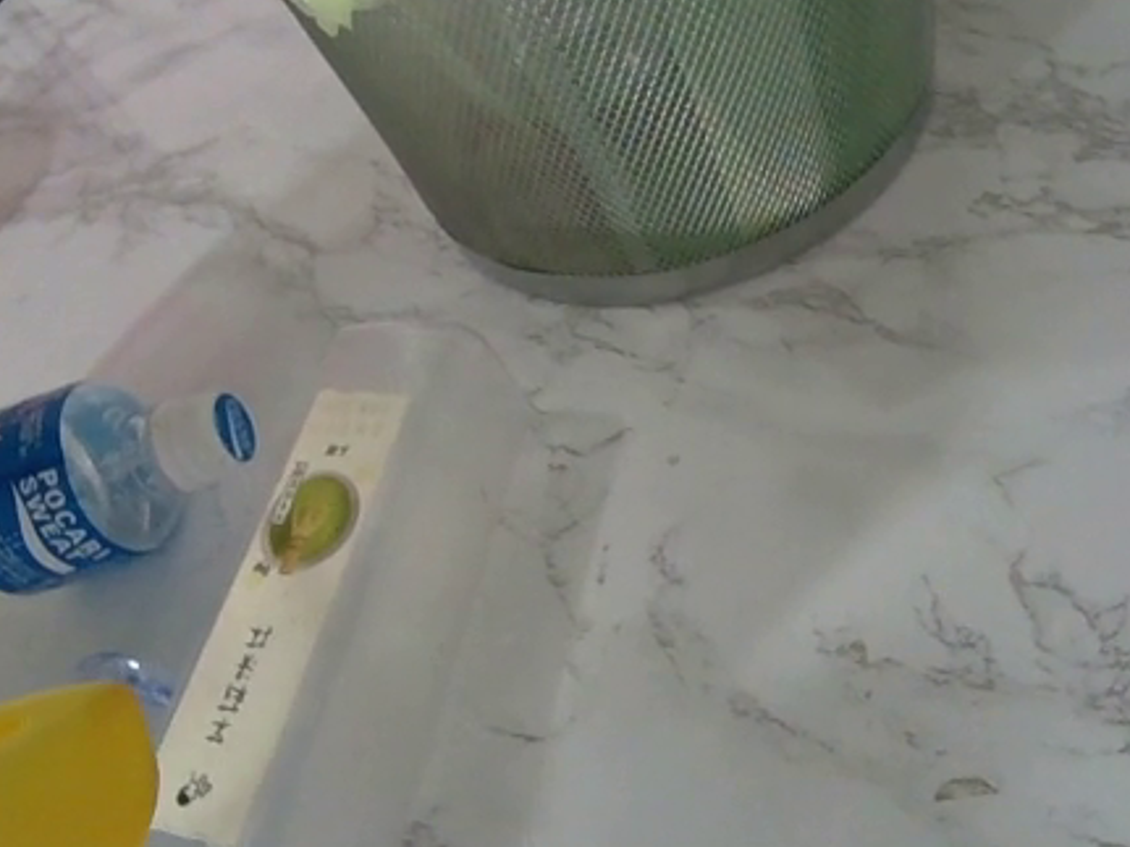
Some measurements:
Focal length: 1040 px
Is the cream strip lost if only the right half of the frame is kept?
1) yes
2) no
1) yes
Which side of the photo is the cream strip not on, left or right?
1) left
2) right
2) right
